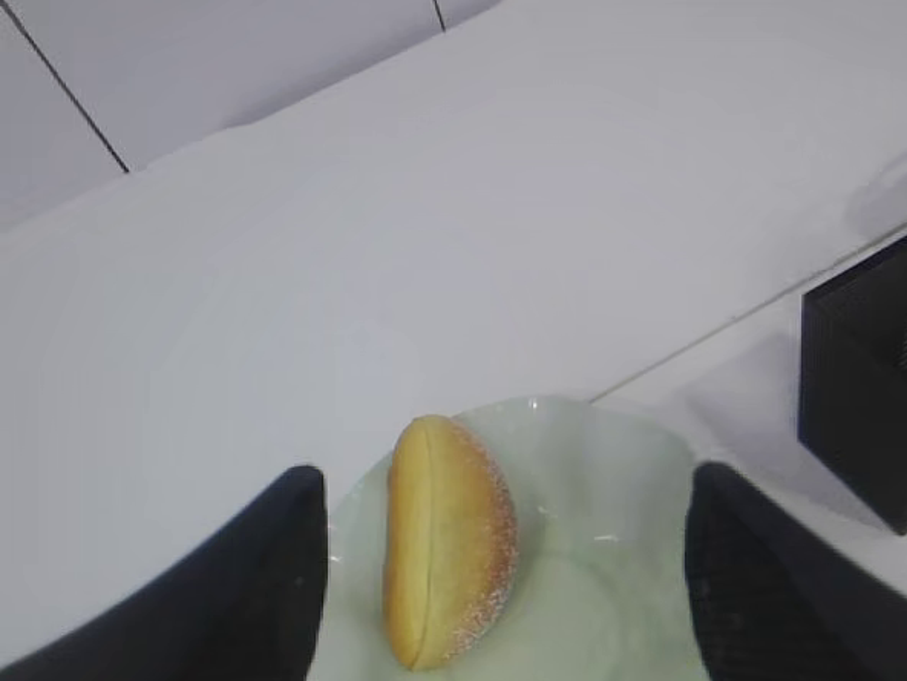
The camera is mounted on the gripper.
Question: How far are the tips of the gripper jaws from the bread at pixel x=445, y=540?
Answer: 0.237 metres.

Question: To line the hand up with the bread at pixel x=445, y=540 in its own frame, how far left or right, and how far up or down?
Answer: Left by 0.025 metres / down by 0.146 metres.

